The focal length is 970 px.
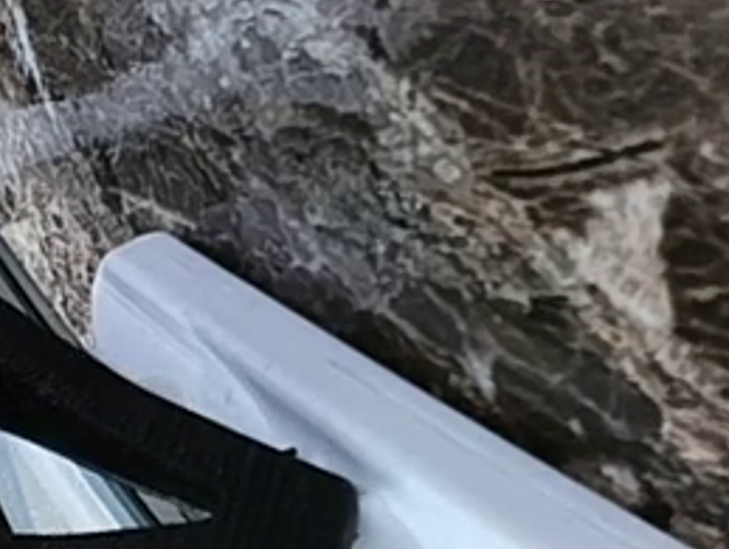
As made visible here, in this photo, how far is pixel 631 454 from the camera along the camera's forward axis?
9.4 centimetres

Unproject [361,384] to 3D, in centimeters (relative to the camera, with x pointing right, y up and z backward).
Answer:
(0.0, -1.3, -11.6)

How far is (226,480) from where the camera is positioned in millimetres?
107

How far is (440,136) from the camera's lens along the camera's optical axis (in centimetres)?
9.9

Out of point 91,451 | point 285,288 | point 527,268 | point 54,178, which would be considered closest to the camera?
point 527,268

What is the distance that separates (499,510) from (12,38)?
161 millimetres

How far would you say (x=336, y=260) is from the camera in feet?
0.412

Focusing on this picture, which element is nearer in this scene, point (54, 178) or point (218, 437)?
point (218, 437)

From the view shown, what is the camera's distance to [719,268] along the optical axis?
7.7 centimetres

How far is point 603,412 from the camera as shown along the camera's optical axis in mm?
95

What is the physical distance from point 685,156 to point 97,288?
4.05 inches

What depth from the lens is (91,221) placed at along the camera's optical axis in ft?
0.653

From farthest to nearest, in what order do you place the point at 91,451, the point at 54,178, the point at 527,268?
the point at 54,178 > the point at 91,451 > the point at 527,268

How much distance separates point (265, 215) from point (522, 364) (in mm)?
49

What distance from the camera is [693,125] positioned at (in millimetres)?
73

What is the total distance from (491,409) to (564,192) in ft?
0.106

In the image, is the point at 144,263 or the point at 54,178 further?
the point at 54,178

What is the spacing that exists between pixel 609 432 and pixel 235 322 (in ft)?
0.183

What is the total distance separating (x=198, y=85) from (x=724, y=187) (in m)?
0.087

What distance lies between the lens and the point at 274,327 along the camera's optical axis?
0.420 ft

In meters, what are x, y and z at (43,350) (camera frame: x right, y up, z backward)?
(-0.042, -0.009, -0.121)

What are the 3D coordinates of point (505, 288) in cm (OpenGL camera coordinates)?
(1.5, -0.1, -10.0)
